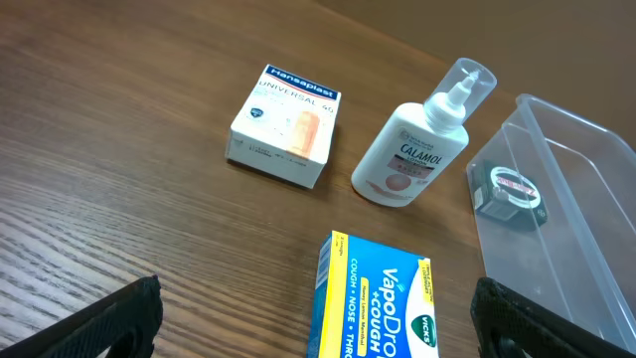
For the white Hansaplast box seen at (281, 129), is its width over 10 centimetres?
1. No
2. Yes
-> 1
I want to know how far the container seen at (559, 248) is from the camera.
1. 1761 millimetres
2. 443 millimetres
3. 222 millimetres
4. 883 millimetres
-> 3
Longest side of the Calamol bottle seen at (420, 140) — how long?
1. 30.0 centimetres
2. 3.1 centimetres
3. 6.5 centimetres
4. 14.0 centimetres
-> 4
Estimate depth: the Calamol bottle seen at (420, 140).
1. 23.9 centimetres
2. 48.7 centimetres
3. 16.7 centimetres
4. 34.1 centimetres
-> 1
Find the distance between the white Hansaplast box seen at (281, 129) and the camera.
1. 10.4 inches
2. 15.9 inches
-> 1
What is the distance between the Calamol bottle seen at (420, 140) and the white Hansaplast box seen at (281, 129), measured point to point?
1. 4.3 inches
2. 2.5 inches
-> 1
